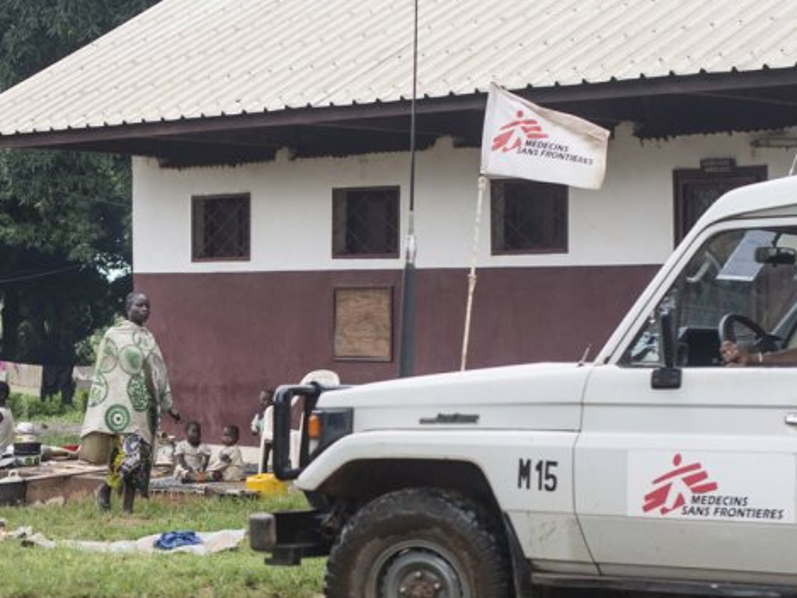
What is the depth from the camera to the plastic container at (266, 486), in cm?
1681.2
